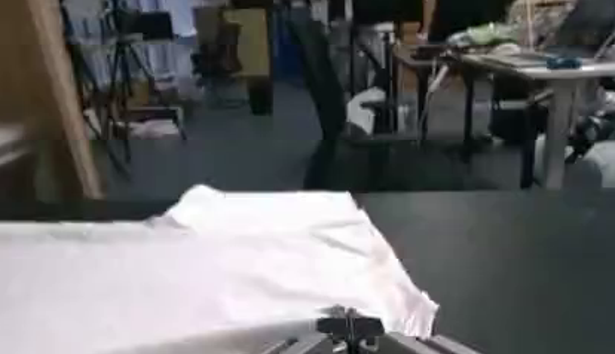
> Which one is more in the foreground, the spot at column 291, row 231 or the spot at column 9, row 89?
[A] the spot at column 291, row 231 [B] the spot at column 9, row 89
A
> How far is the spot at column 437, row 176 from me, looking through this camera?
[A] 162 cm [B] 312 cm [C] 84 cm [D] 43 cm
A
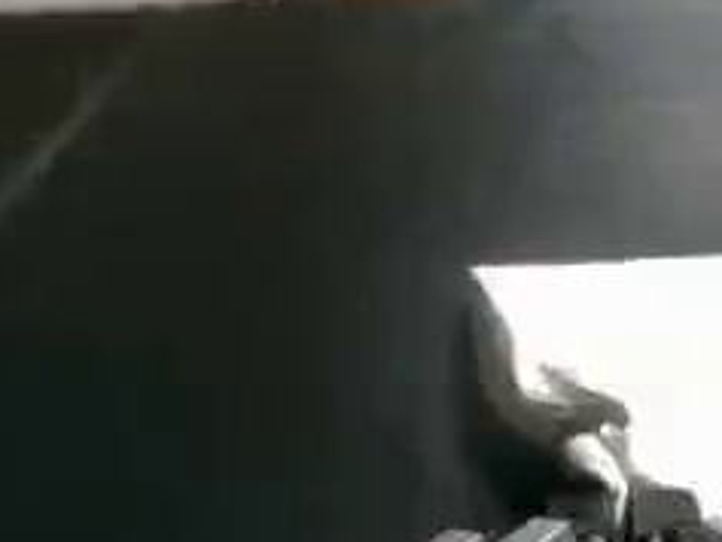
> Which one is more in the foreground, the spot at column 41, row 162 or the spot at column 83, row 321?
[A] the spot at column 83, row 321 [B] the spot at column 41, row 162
A
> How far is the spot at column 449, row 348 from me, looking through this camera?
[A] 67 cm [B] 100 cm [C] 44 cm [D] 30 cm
D
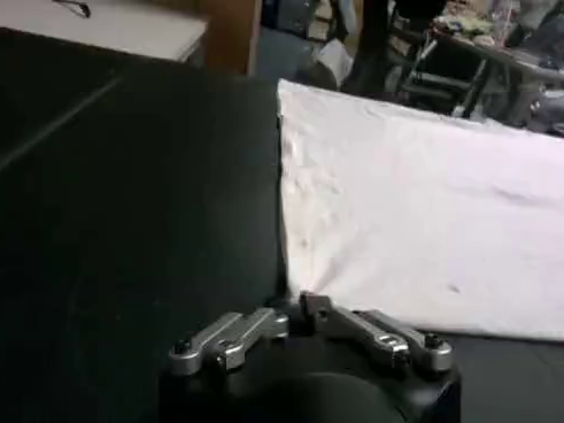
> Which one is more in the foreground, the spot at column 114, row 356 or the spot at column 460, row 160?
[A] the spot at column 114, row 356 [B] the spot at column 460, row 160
A
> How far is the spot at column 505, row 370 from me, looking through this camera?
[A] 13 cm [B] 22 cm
B
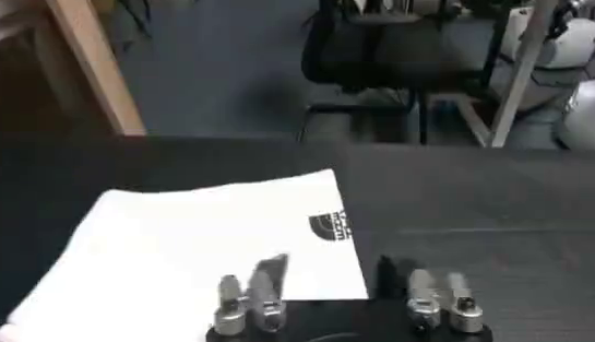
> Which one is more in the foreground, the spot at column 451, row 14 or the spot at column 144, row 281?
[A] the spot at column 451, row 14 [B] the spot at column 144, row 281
B
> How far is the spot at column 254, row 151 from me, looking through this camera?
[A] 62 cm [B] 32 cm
B
